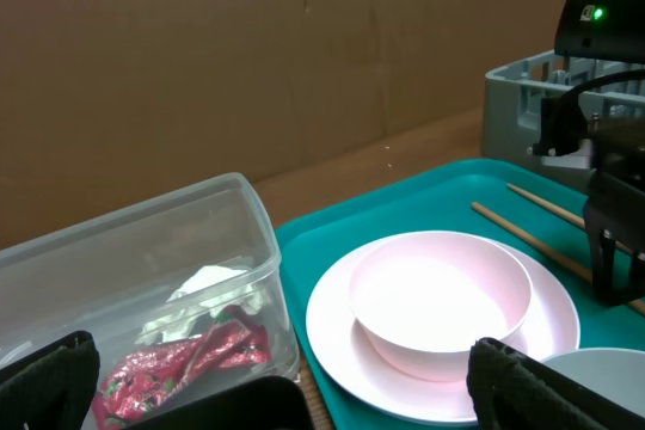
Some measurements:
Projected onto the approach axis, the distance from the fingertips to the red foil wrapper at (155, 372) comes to 0.139 m.
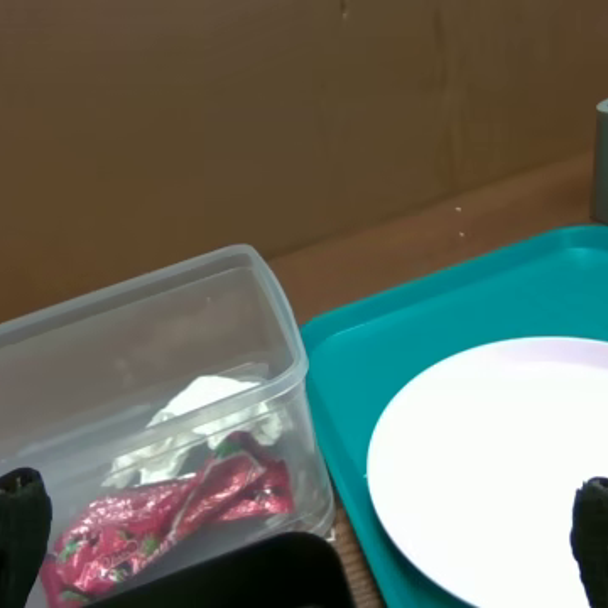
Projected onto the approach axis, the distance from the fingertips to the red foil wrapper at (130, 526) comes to 0.139 m.
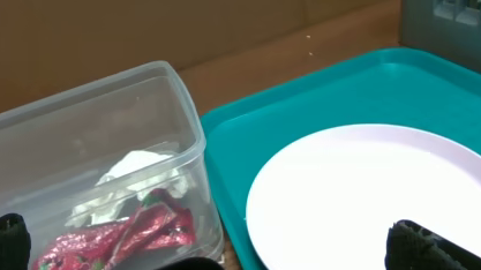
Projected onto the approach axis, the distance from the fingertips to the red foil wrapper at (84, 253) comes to 0.139 m.
